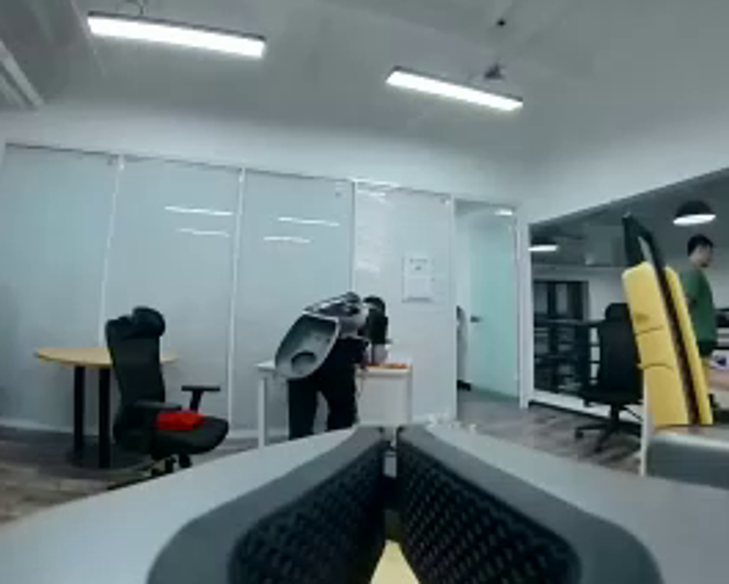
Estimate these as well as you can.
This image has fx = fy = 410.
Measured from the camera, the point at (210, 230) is 330 centimeters away.
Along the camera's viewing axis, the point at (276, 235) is 349 centimeters out.
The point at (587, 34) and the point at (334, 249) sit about 308 centimeters from each other.
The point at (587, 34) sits 304 centimeters from the camera.
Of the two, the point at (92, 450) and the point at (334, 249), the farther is the point at (334, 249).
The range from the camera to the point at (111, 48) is 298 centimeters.
